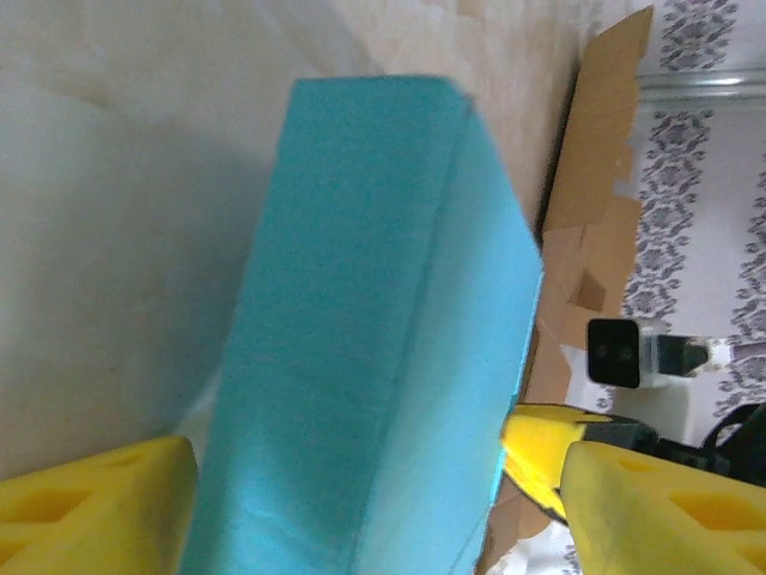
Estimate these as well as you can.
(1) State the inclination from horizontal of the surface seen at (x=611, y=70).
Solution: 58°
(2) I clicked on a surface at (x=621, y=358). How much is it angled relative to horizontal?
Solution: 58°
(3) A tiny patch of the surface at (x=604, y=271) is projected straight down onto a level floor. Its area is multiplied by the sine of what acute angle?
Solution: 19°
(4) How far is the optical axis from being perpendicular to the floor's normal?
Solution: 30°
